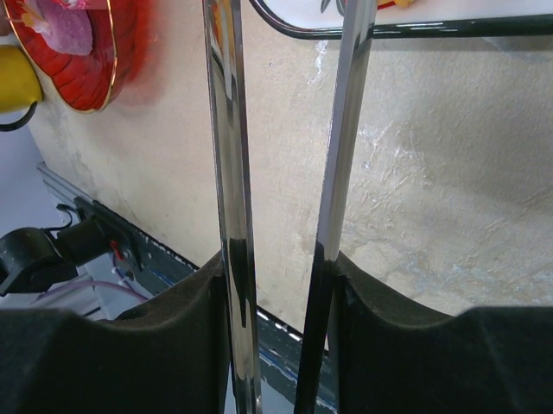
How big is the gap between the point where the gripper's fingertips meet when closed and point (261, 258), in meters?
0.146

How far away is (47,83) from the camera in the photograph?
1.497ft

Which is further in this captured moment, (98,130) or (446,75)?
(98,130)

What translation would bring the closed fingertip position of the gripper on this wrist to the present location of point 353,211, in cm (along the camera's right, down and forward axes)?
(4.4, -1.6, 5.2)

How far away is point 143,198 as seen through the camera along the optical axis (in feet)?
1.349

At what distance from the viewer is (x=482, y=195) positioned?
14.8cm

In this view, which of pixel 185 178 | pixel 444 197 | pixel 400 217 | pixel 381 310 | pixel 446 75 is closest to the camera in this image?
pixel 381 310

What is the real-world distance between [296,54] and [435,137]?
84mm

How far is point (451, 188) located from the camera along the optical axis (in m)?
0.157

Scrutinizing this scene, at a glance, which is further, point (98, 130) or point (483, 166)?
point (98, 130)

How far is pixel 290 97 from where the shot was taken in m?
0.195

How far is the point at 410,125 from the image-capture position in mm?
156

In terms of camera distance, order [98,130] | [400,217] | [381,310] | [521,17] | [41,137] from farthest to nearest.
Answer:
[41,137] > [98,130] > [400,217] > [521,17] > [381,310]

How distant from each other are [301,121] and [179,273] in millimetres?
306

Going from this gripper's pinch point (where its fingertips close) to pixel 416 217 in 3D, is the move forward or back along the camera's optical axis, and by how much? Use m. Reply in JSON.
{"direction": "forward", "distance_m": 0.026}

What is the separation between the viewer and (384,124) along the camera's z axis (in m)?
0.164

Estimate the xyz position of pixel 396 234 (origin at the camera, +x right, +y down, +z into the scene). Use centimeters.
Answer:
(6.3, 1.3, 18.9)

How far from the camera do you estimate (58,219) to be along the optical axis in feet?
2.563

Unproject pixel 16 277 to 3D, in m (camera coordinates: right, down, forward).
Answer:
(-0.348, 0.086, 0.439)

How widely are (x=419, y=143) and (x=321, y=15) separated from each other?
7.2 cm

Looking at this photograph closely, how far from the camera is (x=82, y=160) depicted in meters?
0.504

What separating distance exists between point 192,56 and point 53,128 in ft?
1.389

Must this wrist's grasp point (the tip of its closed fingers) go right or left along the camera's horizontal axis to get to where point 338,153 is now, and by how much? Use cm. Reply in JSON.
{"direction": "right", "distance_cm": 1.7}

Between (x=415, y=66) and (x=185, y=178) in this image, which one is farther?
(x=185, y=178)

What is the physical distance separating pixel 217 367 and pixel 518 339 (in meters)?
0.076

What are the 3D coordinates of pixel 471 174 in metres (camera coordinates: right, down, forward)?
(0.083, -0.016, 0.148)

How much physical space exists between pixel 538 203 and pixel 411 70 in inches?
2.98
